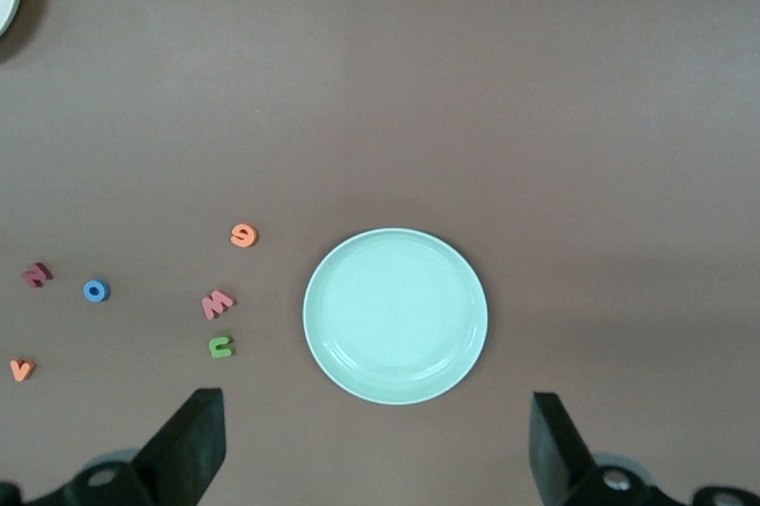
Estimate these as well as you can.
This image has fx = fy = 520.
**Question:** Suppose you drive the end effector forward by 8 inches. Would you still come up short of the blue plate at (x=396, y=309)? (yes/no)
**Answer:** Yes

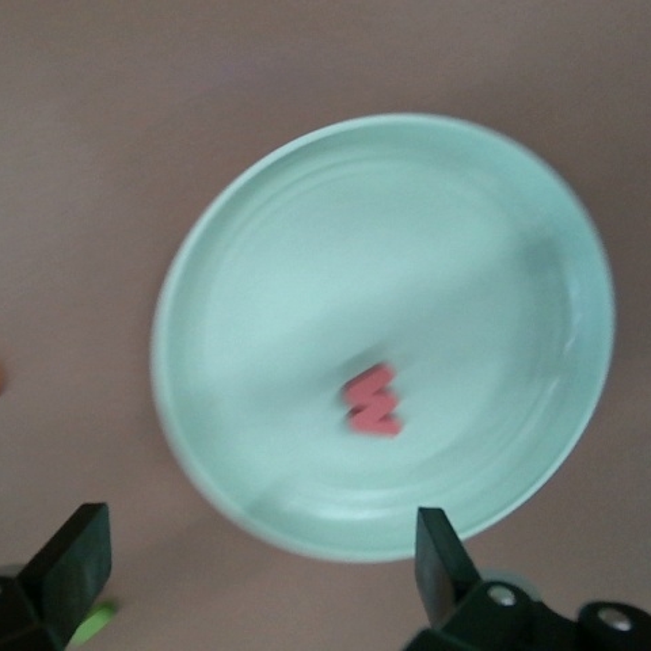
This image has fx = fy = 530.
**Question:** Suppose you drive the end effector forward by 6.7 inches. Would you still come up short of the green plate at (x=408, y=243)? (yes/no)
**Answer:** No

